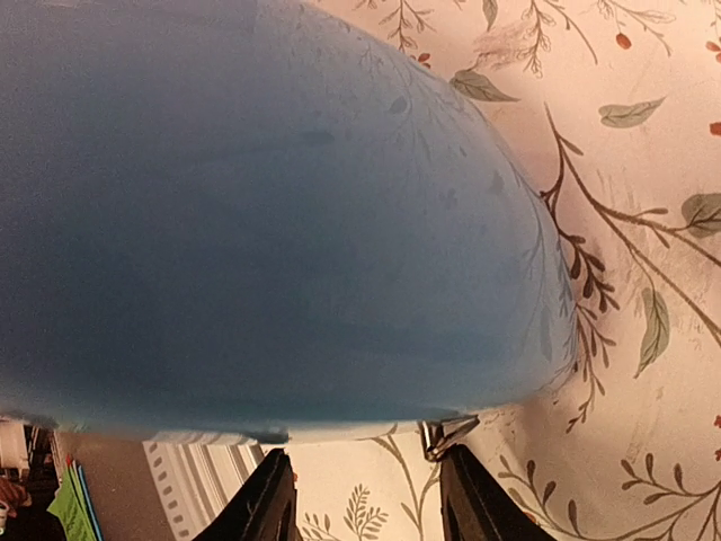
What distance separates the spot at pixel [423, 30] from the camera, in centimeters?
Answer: 15.8 centimeters
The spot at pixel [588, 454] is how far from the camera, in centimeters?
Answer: 9.6 centimeters
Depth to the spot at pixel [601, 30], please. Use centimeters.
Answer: 11.0 centimeters
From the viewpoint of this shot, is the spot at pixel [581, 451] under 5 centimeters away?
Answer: No
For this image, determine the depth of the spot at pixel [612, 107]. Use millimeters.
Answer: 107 millimeters
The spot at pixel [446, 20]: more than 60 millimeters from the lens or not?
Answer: Yes
